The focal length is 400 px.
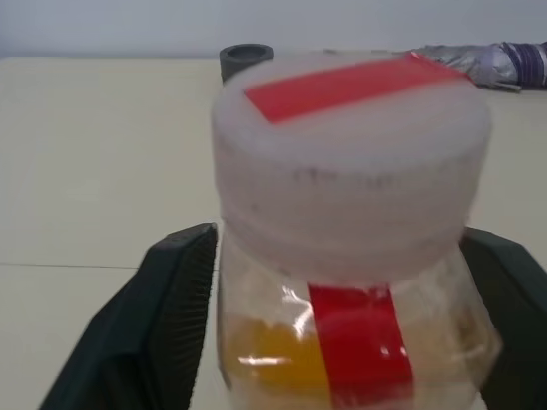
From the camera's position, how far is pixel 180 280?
0.072 meters

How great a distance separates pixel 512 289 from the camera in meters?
0.068

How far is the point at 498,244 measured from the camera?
7.7cm

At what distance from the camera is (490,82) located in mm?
435

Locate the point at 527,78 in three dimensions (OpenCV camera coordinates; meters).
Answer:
(0.286, -0.143, 0.426)

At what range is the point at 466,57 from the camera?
0.429m

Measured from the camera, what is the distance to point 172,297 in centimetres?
6.9

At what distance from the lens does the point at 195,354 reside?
78 mm

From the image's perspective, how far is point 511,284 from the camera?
0.224ft

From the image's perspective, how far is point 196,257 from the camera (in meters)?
0.080
